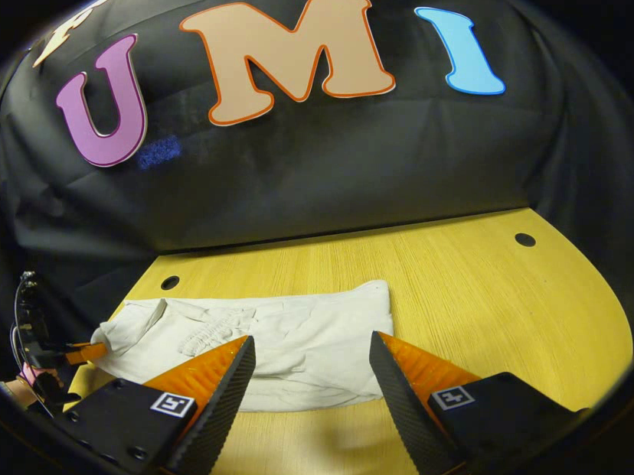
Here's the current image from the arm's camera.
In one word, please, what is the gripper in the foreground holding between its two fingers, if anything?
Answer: Nothing
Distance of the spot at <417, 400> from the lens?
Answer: 7 centimeters.
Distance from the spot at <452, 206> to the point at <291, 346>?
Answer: 48 centimeters.
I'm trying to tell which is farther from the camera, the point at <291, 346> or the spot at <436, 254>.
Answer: The spot at <436, 254>.
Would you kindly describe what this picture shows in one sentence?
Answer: A gripper with two orange and black fingers is positioned over a light wooden table with an off-white piece of fabric lying on it, in front of a black backdrop decorated with large colorful letters.
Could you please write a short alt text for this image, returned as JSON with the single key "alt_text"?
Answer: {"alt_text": "Wrist-camera view of a pale folded cloth on a yellow wooden table, with large colorful letters on a black backdrop"}
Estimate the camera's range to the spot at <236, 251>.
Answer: 62 centimeters.
